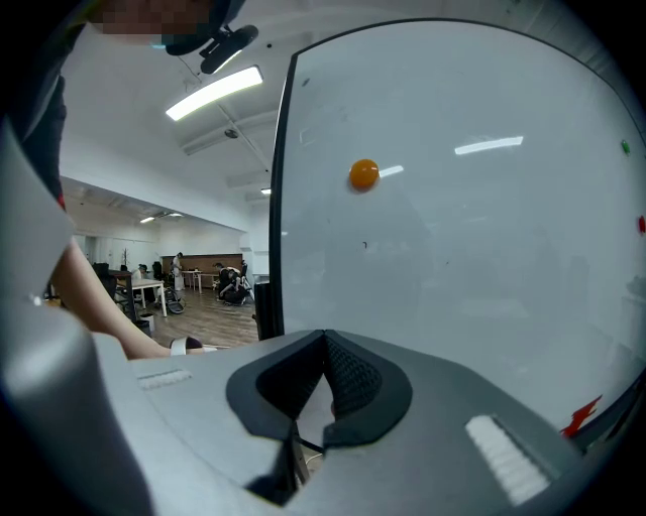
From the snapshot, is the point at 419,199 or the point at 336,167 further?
the point at 336,167

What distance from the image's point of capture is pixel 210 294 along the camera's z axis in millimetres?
4479

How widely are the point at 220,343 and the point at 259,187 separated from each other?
3.997m

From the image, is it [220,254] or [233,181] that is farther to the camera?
[220,254]

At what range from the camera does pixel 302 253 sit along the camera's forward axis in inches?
7.31

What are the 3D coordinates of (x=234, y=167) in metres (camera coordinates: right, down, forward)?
(-2.245, -2.232, 3.188)

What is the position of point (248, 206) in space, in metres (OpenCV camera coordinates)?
(-2.528, -1.699, 4.675)

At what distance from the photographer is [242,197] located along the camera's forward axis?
14.262 ft

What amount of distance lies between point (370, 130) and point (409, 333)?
235mm

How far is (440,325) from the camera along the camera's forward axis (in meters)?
0.124

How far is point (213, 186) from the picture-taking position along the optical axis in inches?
127.73

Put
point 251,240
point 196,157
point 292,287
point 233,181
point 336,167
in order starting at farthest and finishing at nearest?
point 251,240
point 233,181
point 196,157
point 292,287
point 336,167

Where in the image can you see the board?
[483, 252]

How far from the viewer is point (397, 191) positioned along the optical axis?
14.1cm

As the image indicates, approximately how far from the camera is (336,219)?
6.60 inches

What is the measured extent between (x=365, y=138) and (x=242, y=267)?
17.185 feet

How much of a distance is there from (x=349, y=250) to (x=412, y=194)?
0.087m

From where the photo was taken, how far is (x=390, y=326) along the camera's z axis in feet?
0.479
